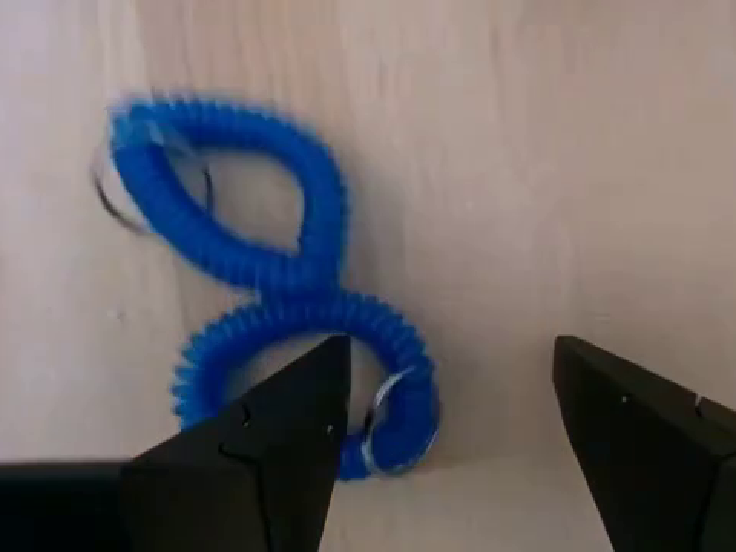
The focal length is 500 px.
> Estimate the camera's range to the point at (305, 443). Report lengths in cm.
About 7.5 centimetres
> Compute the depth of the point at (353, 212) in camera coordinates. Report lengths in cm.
About 11.8 centimetres
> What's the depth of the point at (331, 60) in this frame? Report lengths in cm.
About 11.8 centimetres
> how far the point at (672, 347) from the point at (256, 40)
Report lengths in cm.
About 12.2 centimetres
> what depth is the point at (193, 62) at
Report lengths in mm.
About 121 millimetres
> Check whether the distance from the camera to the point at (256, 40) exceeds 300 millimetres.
No
